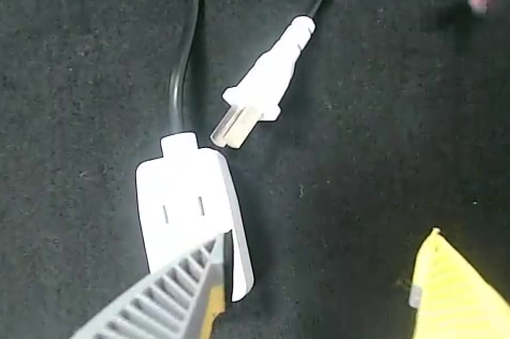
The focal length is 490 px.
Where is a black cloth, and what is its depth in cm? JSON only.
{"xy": [469, 132], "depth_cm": 16.8}
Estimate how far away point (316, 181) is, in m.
0.17
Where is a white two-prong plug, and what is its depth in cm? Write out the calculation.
Pixel: (255, 100)
Edge pixels: (213, 143), (300, 53)
Size in the image = sqrt((300 - 213)**2 + (143 - 53)**2) = 125 px
Physical size ~ 4.3 cm
Depth = focal length * physical size / size in the image = 490 * 4.3 / 125 = 16.9 cm
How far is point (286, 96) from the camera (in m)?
0.17
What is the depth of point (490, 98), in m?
0.17
